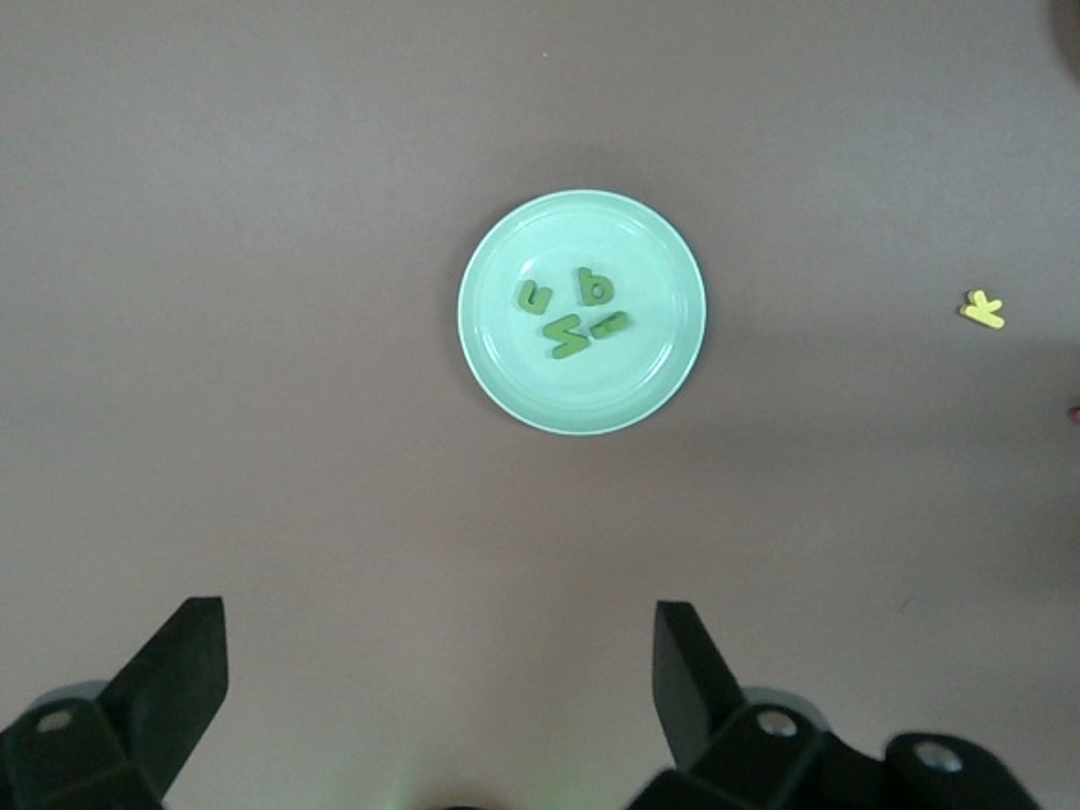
Input: How wide should I open the fingers to get around the green plate? Give it in cm.
Output: 19.9 centimetres
Input: Give the depth of the green letters relative to the camera. Give it in cm.
Output: 60.6 centimetres
Input: I'd like the distance from the camera to the green plate. Give it in cm.
Output: 59.3 centimetres
